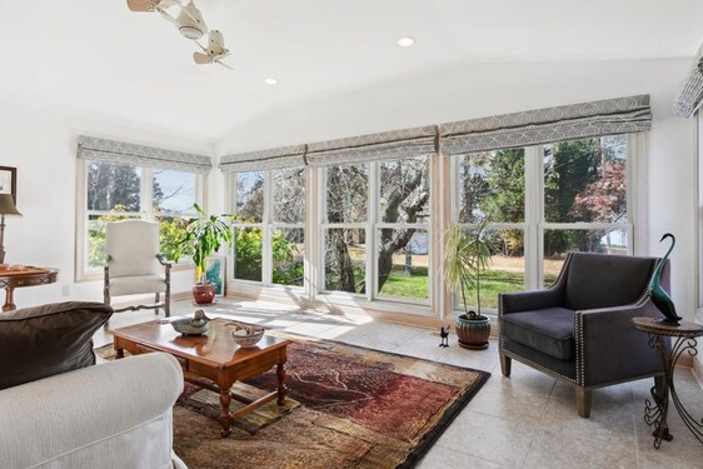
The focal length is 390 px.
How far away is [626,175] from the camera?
334cm

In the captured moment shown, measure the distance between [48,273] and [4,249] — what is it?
63 cm

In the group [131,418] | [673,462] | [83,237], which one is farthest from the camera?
[83,237]

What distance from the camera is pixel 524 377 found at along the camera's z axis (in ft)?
9.38

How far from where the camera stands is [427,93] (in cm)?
423

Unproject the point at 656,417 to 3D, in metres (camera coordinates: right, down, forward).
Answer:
(1.75, 1.05, 2.20)

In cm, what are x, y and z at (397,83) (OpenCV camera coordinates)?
(52, -172, 441)

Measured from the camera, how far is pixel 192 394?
8.76 feet

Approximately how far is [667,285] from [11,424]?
319 cm

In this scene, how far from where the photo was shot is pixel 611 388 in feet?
8.75

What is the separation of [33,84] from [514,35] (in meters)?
4.62

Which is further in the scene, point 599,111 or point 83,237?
point 83,237

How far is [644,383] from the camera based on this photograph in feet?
8.96

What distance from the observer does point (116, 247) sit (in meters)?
4.71

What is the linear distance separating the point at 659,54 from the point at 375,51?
2.33 metres

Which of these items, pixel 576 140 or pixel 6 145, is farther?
pixel 6 145

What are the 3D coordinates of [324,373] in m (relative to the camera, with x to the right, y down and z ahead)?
(-0.20, 1.04, 3.00)

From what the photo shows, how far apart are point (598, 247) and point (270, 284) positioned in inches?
163

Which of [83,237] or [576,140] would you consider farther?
[83,237]

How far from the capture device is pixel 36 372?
3.79 ft

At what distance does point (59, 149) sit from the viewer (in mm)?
4672

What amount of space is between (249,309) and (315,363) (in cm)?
220

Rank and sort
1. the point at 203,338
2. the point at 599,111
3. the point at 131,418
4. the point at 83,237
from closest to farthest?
the point at 131,418 < the point at 203,338 < the point at 599,111 < the point at 83,237
